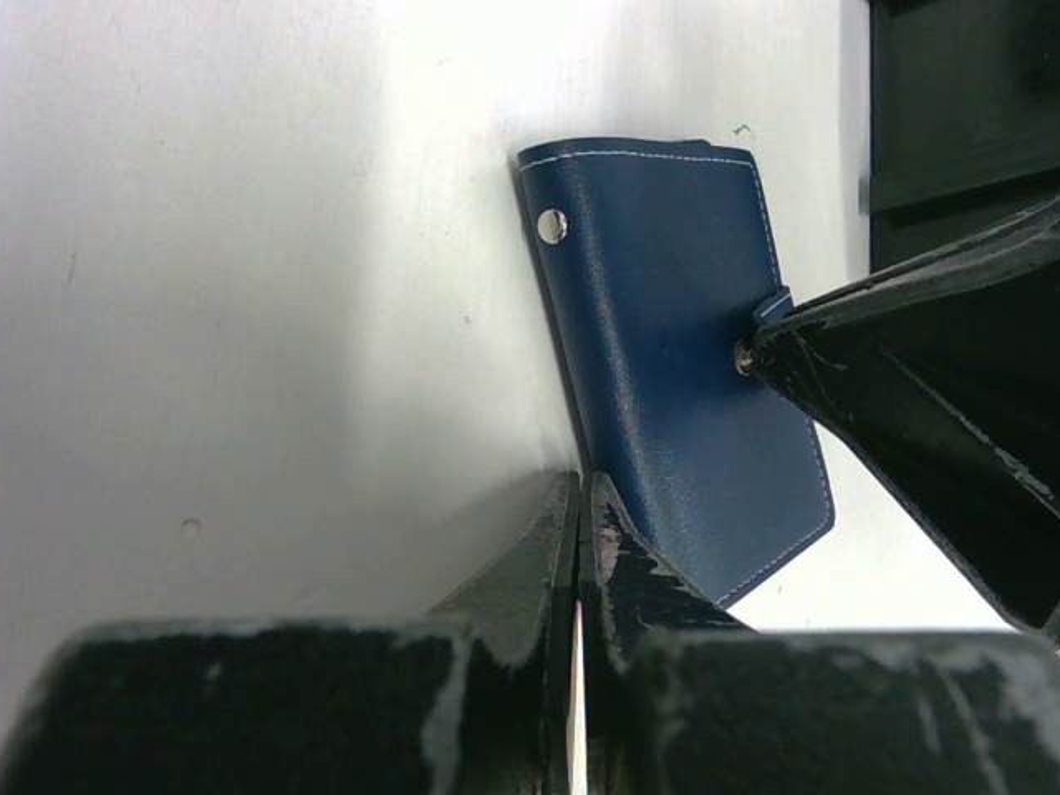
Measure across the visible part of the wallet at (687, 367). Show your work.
Actual span ≈ 10.7 cm
Edges: (627, 139), (746, 591)
Apparent span = √((746 - 627)² + (591 - 139)²) = 467 px
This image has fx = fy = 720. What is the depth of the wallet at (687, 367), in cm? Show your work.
Distance = focal length · actual span / apparent span = 720 · 10.7 / 467 = 16.5 cm
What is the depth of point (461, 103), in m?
0.140
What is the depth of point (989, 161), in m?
0.236
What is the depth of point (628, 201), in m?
0.152
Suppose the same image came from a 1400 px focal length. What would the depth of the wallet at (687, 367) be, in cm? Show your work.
Distance = focal length · actual span / apparent span = 1400 · 10.7 / 467 = 32.1 cm
